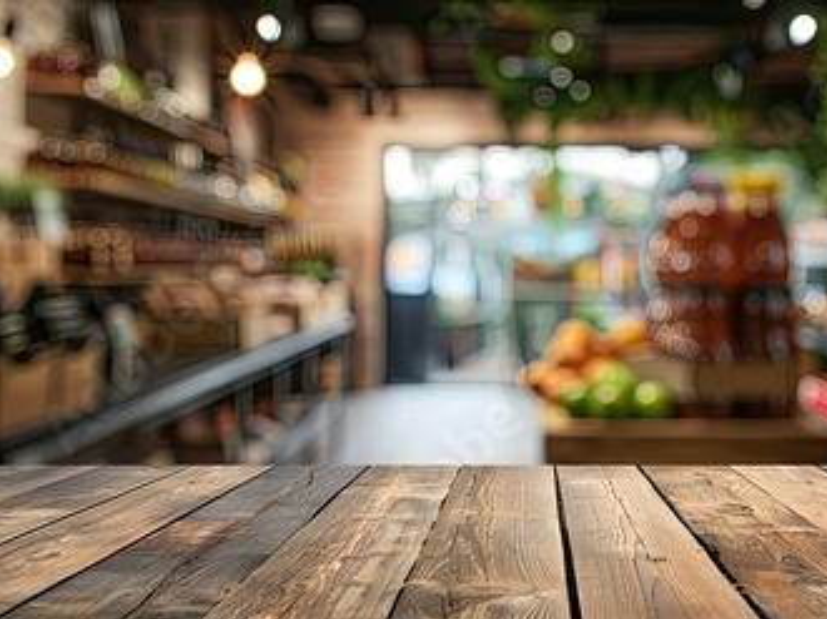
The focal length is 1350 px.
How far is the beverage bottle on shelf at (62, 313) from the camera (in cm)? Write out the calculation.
Opposite edges: (23, 317), (93, 317)
Actual size ≈ 17.4 cm
Size in pixels = 93 - 23 = 70 px
Depth = focal length · actual size / size in pixels = 1350 · 17.4 / 70 = 335.6 cm
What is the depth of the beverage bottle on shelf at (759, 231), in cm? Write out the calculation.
Opposite edges: (754, 174), (767, 287)
Actual size ≈ 26.2 cm
Size in pixels = √((767 - 754)² + (287 - 174)²) = 114 px
Depth = focal length · actual size / size in pixels = 1350 · 26.2 / 114 = 310.3 cm
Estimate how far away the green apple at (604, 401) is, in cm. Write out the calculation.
Opposite edges: (583, 399), (629, 399)
Actual size ≈ 10.6 cm
Size in pixels = 629 - 583 = 46 px
Depth = focal length · actual size / size in pixels = 1350 · 10.6 / 46 = 311.1 cm
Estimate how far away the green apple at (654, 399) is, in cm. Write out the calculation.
Opposite edges: (629, 401), (674, 401)
Actual size ≈ 10.4 cm
Size in pixels = 674 - 629 = 45 px
Depth = focal length · actual size / size in pixels = 1350 · 10.4 / 45 = 312.0 cm
